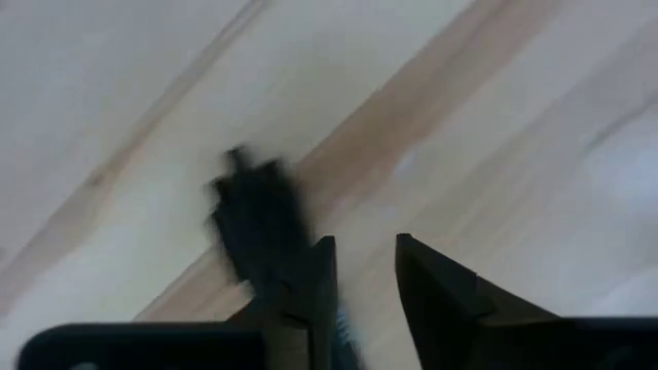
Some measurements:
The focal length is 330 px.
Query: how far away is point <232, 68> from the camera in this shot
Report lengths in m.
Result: 0.110
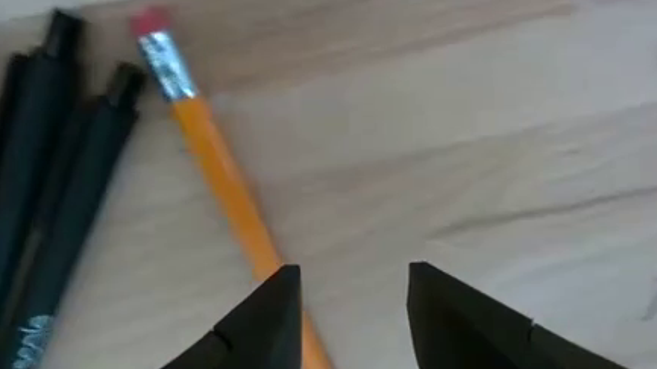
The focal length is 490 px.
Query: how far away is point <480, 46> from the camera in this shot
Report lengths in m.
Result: 0.122
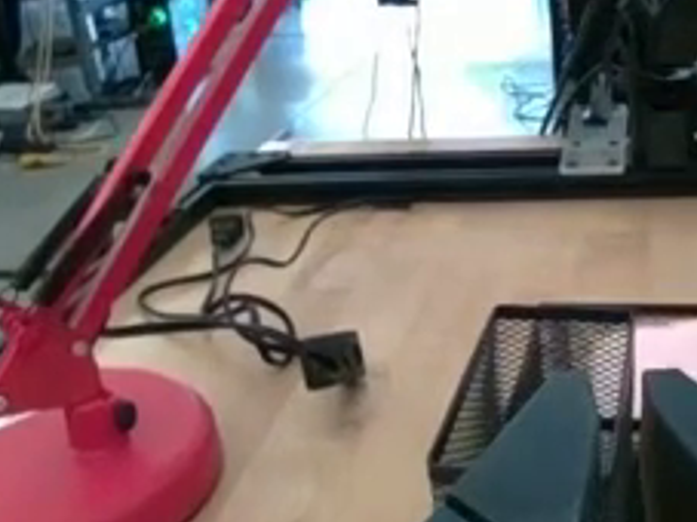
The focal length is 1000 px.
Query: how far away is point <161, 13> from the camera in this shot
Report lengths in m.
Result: 4.997
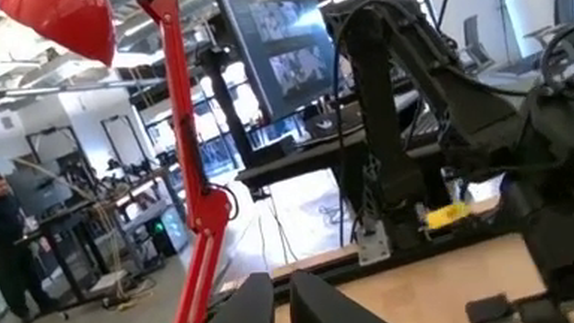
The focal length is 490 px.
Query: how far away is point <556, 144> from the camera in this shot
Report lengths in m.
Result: 0.402
